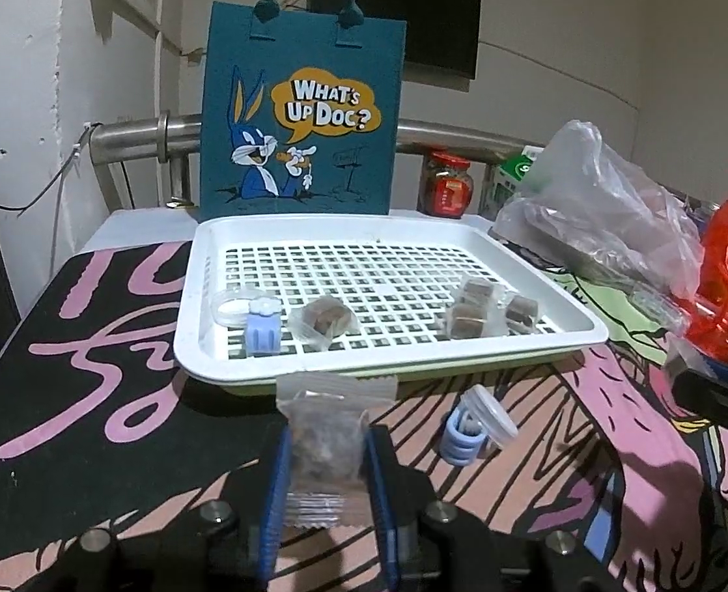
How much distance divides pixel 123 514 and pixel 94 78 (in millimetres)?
586

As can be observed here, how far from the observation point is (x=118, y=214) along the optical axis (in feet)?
1.65

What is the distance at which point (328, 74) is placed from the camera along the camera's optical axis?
46.3 cm

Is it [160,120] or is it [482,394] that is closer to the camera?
[482,394]

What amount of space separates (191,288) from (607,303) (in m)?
0.44

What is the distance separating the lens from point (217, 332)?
0.25m

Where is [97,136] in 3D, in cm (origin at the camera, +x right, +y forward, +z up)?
(-37.3, 44.8, 24.1)

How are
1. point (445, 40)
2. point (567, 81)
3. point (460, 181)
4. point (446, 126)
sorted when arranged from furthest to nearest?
point (567, 81) > point (445, 40) > point (446, 126) > point (460, 181)

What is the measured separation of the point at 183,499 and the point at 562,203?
0.55 metres

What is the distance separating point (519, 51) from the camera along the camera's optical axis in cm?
162.6

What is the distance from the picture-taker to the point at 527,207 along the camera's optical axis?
0.51 m

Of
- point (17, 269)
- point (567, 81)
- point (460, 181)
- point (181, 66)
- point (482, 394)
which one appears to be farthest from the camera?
point (567, 81)

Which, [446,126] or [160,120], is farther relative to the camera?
[446,126]

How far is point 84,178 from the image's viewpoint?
437mm

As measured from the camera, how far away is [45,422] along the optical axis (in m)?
0.17

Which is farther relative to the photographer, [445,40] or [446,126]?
[445,40]

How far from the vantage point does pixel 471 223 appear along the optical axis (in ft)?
2.13

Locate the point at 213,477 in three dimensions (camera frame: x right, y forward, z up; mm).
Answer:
(-71, 167, -86)

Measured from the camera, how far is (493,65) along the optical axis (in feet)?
5.36

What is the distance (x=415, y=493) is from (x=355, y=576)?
0.08 metres

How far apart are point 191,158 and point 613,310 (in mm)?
607

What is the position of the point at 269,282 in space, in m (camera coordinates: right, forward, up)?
(-0.078, 0.326, 0.011)

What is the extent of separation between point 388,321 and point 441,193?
38.4 cm
